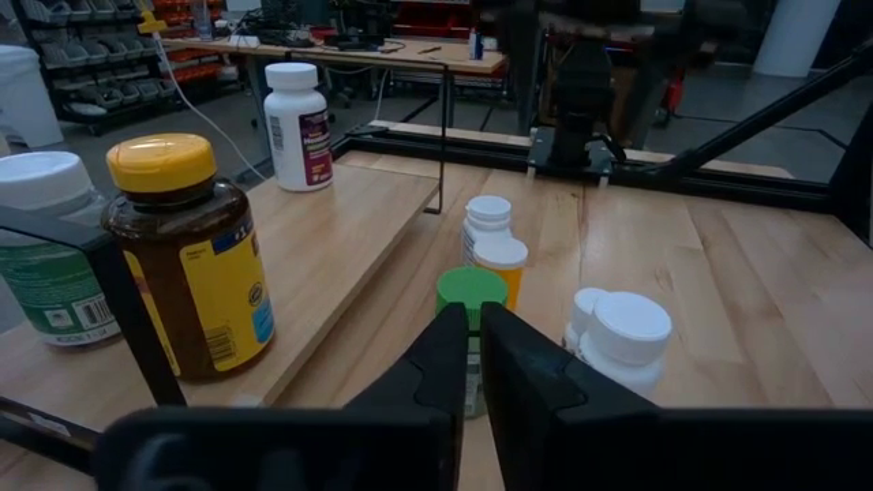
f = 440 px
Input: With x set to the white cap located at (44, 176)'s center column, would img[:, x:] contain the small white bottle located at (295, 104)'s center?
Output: Yes.
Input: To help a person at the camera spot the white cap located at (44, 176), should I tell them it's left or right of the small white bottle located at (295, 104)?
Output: Left.
